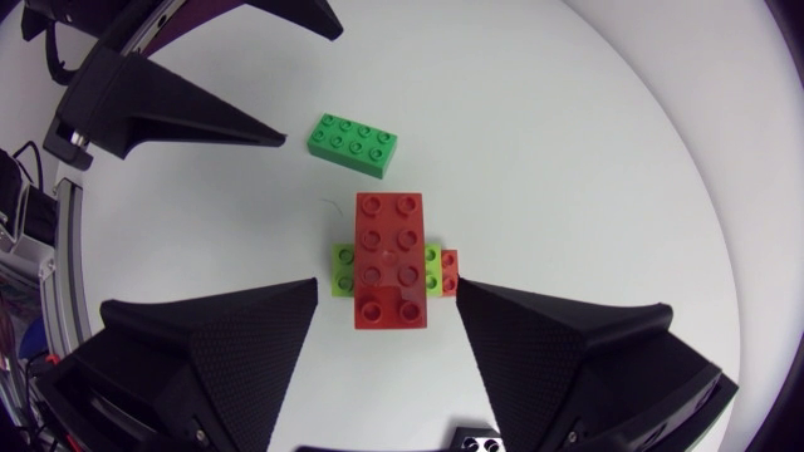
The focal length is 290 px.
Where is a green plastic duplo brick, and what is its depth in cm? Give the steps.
Pixel: (436, 275)
Edge pixels: (433, 244), (433, 295)
Apparent size = 295 − 244 = 51 px
Real size ≈ 3.1 cm
Distance from the camera = focal length × real size / apparent size = 290 × 3.1 / 51 = 17.6 cm
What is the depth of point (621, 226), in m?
0.221
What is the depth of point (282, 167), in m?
0.221
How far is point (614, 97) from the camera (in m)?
0.288
